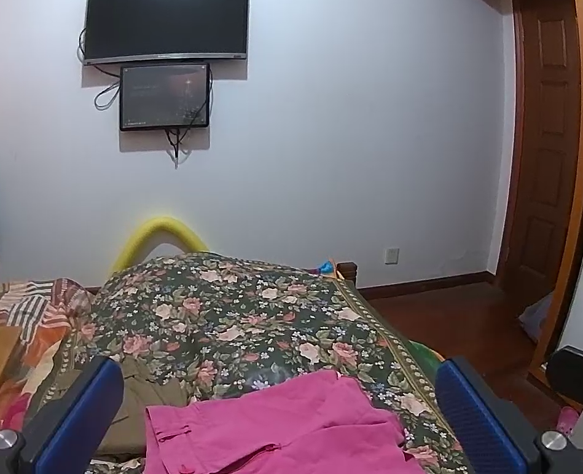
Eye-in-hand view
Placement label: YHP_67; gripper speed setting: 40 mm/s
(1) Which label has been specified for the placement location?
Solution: The specified placement label is YHP_67.
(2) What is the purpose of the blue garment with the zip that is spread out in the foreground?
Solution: The garment is pink, not blue.
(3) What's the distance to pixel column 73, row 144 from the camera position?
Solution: 145 centimeters.
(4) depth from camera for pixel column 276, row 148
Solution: 175 centimeters.
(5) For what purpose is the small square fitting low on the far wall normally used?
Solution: Supplying electrical power
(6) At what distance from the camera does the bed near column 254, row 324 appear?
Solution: 76 centimeters.
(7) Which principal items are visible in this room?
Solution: Two wall-mounted screens, floral bedding, clothing, a yellow arch-shaped object, a wall socket and a door
